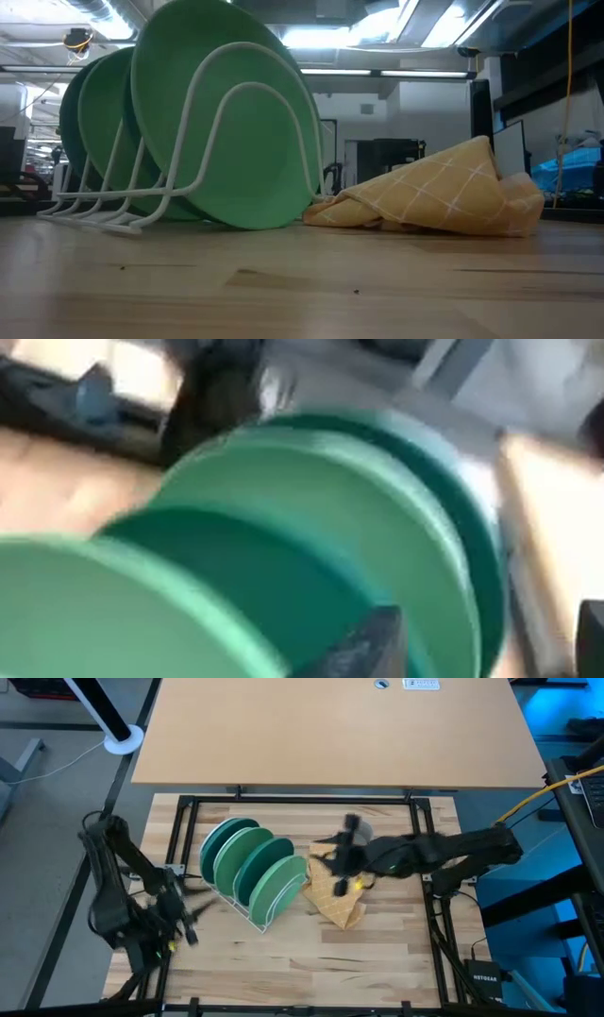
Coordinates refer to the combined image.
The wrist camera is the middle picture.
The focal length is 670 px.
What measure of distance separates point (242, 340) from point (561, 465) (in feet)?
2.248

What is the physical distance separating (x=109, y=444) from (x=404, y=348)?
2.018 m

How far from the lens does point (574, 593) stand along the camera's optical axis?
814mm

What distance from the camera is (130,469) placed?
2.178ft

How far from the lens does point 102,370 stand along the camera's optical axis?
65.1 cm

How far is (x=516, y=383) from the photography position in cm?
301.8

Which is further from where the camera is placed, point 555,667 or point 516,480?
point 516,480

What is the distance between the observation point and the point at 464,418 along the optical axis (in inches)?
101.22

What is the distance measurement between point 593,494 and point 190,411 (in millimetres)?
703

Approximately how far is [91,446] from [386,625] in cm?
59.4

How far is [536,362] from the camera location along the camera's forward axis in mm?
3312

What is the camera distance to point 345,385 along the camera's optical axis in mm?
2357

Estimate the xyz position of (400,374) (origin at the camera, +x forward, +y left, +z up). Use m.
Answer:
(2.581, -0.393, 0.521)

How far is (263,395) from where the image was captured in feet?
2.043

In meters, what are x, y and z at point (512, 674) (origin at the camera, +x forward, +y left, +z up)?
(0.679, -0.224, -0.178)
